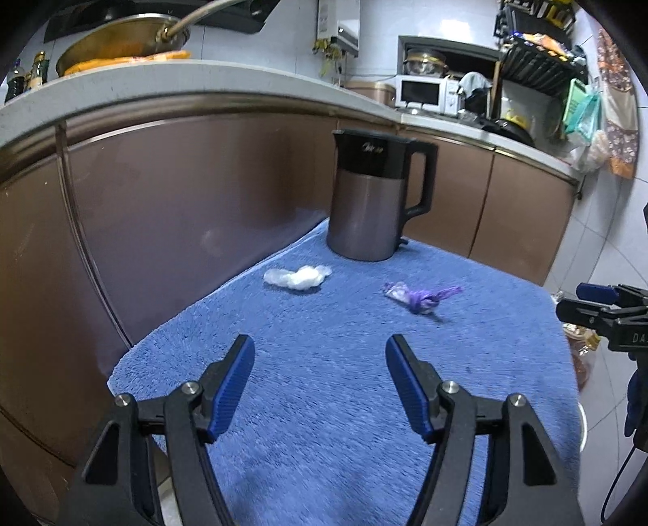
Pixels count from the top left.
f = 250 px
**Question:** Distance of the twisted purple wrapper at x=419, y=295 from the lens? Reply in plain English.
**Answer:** That's 34 cm.

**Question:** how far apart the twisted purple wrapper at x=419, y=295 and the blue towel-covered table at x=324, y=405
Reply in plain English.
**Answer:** Around 21 cm.

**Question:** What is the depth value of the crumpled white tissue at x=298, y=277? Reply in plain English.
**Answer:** Estimated at 37 cm.

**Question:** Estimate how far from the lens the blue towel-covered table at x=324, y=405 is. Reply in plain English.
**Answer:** Looks like 23 cm.

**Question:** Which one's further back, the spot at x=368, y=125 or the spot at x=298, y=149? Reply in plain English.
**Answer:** The spot at x=368, y=125 lies farther out.

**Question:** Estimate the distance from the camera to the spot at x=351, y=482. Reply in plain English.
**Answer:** Estimated at 16 cm.

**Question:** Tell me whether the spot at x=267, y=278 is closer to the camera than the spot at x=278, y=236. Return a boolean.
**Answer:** True

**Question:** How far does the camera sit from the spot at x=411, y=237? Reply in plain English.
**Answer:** I'd say 118 cm.

